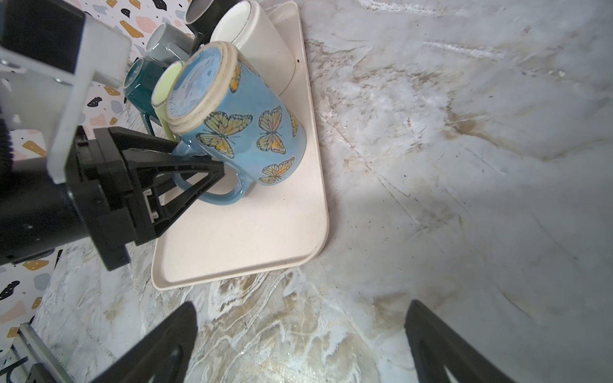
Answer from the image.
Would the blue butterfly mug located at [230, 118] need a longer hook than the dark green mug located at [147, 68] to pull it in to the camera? no
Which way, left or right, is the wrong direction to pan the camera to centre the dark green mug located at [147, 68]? right
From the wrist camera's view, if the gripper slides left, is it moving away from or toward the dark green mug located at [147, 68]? toward
